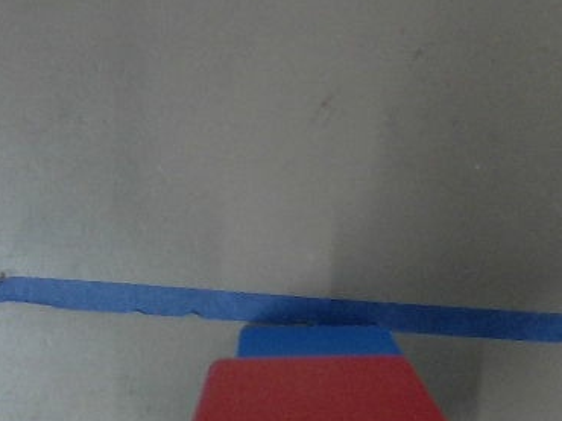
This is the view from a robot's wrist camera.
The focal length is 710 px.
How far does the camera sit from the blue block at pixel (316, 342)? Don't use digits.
Two hundred twelve millimetres
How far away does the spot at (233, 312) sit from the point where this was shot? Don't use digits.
Two hundred twenty-seven millimetres
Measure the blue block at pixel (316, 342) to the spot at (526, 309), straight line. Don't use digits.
Seventy-one millimetres
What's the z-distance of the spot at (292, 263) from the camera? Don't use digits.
Two hundred twenty-five millimetres
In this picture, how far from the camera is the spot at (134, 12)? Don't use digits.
Two hundred fourteen millimetres
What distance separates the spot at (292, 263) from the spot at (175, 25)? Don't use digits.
Eighty-one millimetres
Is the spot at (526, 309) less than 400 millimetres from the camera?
Yep
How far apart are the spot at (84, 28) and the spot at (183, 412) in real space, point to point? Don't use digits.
One hundred twenty-six millimetres
